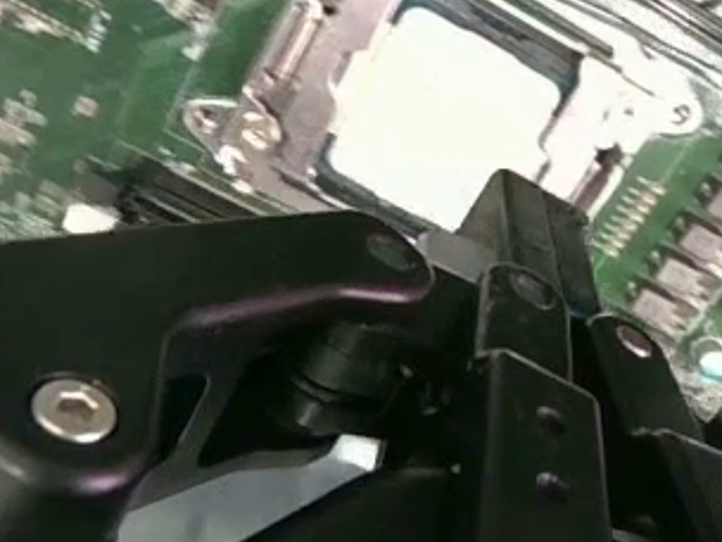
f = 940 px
Q1. What's the distance from my viewpoint to the bright square located at [435, 105]?
a. 32in
b. 8in
c. 16in
d. 4in
A1. b.

Q2. Relative to the camera, is the spot at pixel [395, 295] nearer than the spot at pixel [504, 51]?
a. Yes
b. No
A2. a.

Q3. which is deeper the spot at pixel [480, 284] or the spot at pixel [642, 502]
a. the spot at pixel [642, 502]
b. the spot at pixel [480, 284]
A3. b.

Q4. Tell me how far into the scene the spot at pixel [340, 200] sits, measured from the camera.
a. 13in
b. 9in
c. 20in
d. 6in
A4. b.

Q5. What distance is there between the spot at pixel [504, 5] and the bright square located at [435, 105]?
A5. 1in

